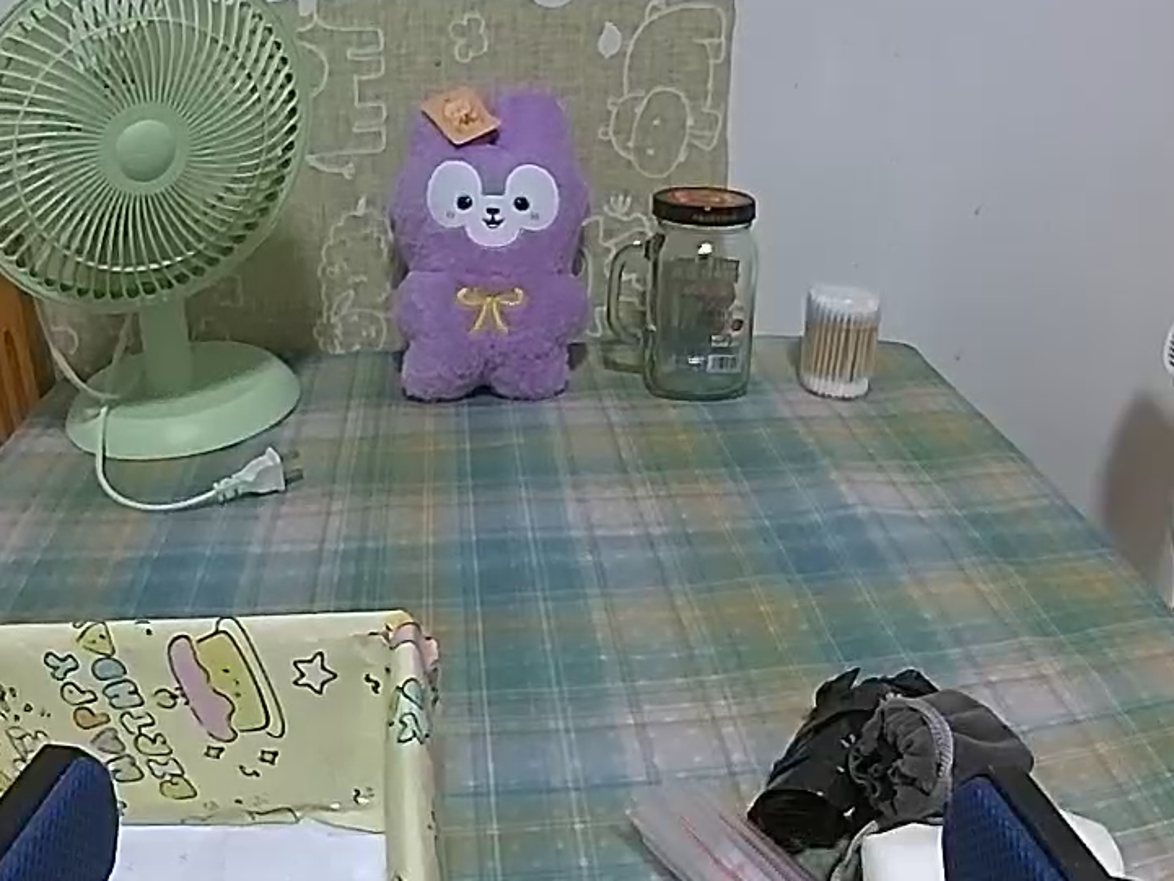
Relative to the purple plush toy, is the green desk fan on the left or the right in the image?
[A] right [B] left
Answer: [B]
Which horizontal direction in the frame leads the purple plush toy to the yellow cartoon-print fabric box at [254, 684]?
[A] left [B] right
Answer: [A]
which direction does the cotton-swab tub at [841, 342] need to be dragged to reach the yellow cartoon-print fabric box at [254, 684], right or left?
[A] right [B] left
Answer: [B]
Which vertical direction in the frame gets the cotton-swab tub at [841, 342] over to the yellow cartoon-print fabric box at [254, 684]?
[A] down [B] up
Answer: [A]
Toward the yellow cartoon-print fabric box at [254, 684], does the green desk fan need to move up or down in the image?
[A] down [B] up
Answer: [A]
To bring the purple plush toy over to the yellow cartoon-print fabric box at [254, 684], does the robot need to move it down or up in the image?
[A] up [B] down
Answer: [B]
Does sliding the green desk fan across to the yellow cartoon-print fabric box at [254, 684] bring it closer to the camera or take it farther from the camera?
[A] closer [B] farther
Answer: [A]
